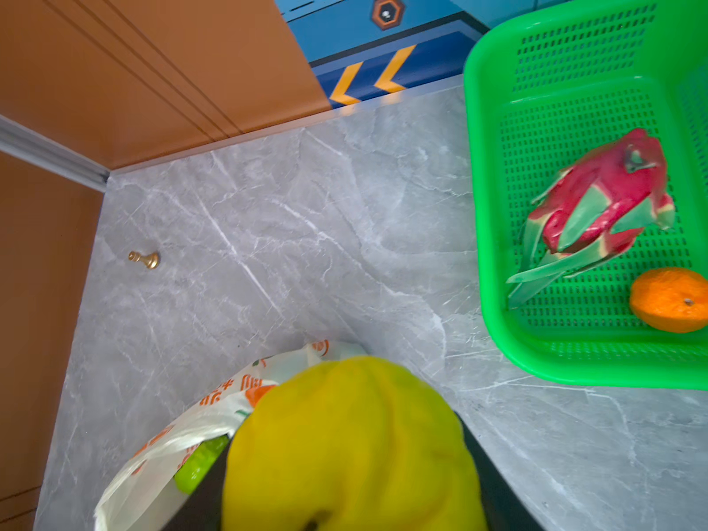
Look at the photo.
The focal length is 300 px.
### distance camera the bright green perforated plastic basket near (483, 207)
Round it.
Around 30 cm.

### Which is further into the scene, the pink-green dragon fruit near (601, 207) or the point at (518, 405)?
The point at (518, 405).

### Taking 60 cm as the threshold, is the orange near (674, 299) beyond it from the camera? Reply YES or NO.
NO.

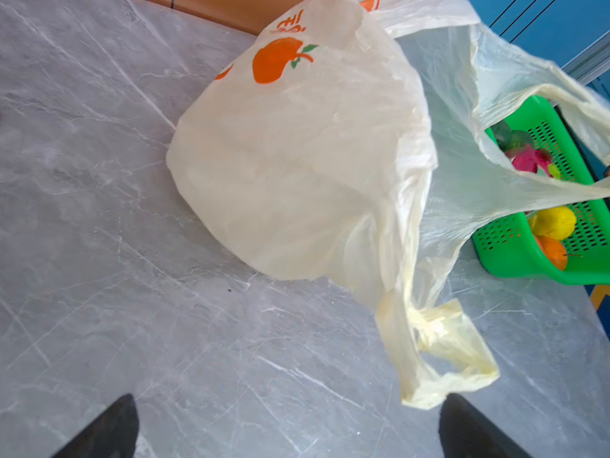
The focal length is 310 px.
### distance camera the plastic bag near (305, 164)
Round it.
Around 19 cm.

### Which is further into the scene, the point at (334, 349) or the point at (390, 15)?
The point at (334, 349).

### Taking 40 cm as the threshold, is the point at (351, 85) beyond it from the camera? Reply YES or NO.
NO.

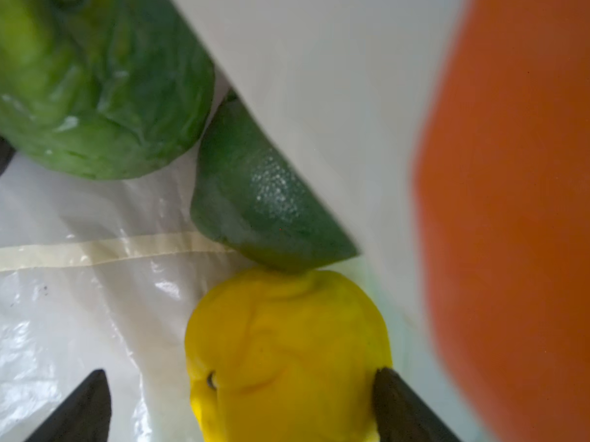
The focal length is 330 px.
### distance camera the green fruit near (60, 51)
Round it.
Around 5 cm.

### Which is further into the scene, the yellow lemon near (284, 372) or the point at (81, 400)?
The yellow lemon near (284, 372).

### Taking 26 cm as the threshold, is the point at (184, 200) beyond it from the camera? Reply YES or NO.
NO.

